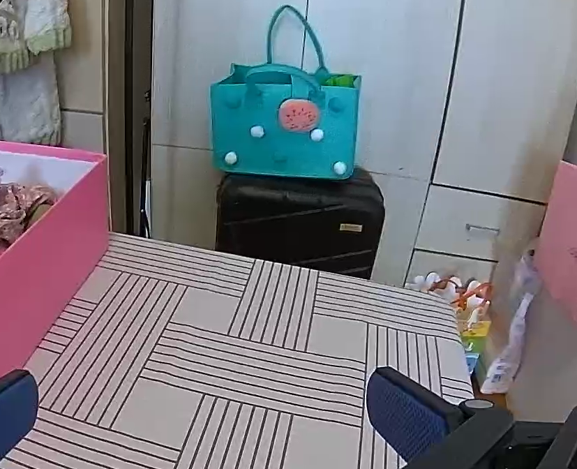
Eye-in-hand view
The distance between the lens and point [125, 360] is 40.5 cm.
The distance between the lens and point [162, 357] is 41.5 cm.
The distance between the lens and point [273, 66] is 103.6 cm.
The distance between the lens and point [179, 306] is 48.0 cm.
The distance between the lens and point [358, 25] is 110.1 cm.
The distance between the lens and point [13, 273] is 33.9 cm.
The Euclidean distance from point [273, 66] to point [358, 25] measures 23.9 cm.
